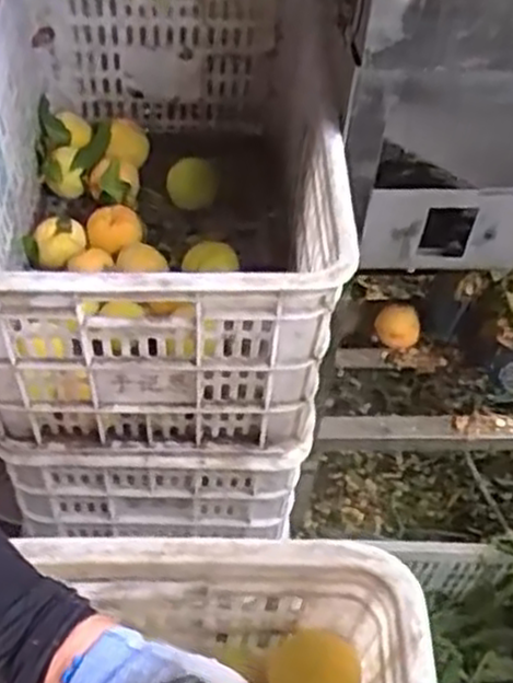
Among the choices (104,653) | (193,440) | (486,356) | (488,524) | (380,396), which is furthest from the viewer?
(380,396)

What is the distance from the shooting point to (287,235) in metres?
1.120

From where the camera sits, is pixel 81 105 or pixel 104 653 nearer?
pixel 104 653

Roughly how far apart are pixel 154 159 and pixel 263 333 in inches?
20.64

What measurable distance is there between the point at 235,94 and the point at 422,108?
36.2 centimetres

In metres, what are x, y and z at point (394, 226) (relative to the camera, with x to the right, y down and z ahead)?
(0.152, -0.126, 0.918)

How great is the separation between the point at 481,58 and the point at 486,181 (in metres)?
0.180

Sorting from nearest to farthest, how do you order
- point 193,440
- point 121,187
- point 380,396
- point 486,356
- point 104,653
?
point 104,653 → point 193,440 → point 121,187 → point 486,356 → point 380,396

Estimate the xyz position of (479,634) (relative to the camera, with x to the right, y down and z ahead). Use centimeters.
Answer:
(37.9, 49.7, 136.9)

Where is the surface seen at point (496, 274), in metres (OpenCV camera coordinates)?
(0.335, -0.093, 1.168)

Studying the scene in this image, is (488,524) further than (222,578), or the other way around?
(488,524)

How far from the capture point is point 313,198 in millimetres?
785

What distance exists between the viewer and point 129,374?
75.1 cm

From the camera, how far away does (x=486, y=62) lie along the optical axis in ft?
2.360

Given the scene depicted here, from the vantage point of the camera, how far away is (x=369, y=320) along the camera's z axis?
1.366 metres

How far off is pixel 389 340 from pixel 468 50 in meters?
0.631

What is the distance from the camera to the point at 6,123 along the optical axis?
85.9 centimetres

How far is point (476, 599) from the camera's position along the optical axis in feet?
4.824

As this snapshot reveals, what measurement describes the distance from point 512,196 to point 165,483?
49.2 cm

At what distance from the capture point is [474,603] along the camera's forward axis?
1.483 metres

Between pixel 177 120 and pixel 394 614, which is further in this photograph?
pixel 177 120

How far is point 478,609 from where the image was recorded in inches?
56.57

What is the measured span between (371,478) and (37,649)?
1370 millimetres
